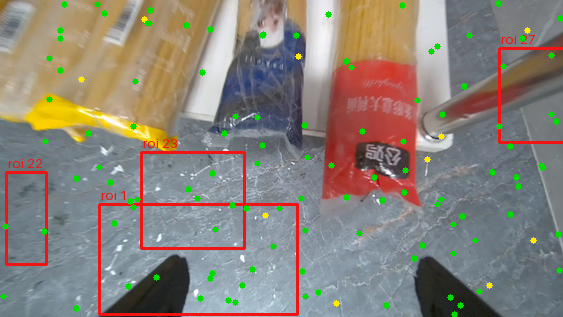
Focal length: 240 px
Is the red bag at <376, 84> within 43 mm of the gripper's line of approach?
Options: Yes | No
No
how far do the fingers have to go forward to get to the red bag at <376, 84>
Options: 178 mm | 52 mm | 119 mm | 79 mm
119 mm
